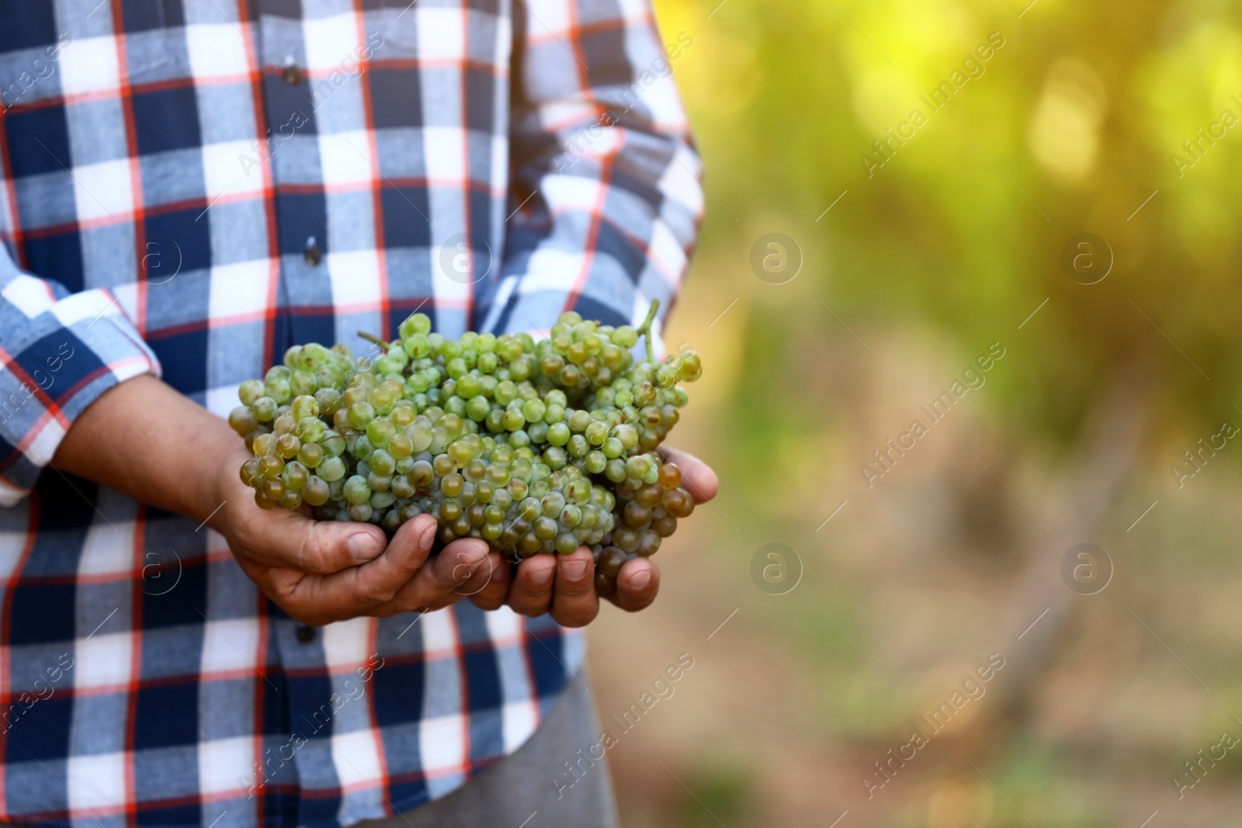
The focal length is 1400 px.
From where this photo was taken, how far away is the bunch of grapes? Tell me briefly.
Depth: 30.4 inches.
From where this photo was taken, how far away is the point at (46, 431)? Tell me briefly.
Depth: 30.9 inches.
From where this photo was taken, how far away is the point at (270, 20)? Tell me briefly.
Depth: 33.8 inches.
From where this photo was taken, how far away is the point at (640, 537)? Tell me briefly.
Depth: 31.7 inches.
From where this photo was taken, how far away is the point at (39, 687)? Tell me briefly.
Depth: 33.2 inches.
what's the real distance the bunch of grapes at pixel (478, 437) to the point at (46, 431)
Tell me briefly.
roughly 9.6 inches
